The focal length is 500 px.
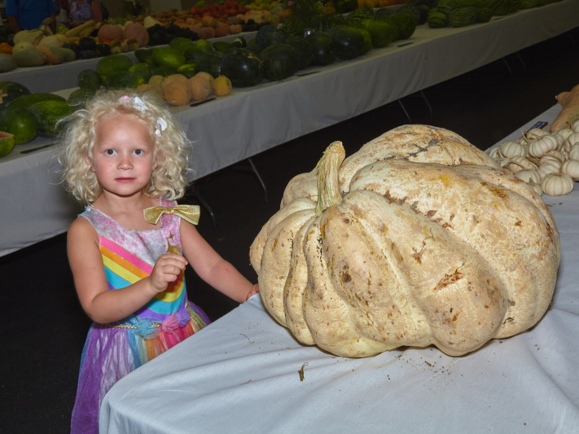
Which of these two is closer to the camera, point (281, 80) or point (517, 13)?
point (281, 80)

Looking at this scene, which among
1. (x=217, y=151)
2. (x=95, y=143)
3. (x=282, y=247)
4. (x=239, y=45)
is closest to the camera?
(x=282, y=247)

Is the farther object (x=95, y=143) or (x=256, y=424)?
(x=95, y=143)

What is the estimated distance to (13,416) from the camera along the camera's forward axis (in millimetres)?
2029

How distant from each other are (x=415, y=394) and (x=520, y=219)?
39cm

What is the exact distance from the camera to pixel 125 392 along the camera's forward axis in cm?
102

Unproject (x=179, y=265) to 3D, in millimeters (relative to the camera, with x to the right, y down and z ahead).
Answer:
(-254, 111, 1155)

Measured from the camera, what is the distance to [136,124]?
56.2 inches

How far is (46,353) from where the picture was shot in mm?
2370

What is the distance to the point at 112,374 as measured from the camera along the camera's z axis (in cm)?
149

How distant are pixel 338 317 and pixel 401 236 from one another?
0.69 feet

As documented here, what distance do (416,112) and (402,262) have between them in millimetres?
5107

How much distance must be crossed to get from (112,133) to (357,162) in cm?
68

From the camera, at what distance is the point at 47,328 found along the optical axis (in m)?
2.56

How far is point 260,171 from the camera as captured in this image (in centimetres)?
446

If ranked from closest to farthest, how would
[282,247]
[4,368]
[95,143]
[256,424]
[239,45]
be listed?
[256,424] < [282,247] < [95,143] < [4,368] < [239,45]

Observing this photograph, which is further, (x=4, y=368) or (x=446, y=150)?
(x=4, y=368)

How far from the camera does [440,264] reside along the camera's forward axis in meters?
0.92

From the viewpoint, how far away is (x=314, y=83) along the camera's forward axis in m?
3.73

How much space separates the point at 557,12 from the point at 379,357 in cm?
659

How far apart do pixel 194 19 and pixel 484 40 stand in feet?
10.8

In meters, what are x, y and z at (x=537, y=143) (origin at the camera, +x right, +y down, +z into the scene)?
(0.96, -0.28, 1.98)

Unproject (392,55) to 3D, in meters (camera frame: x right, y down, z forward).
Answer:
(0.87, -1.36, 4.27)
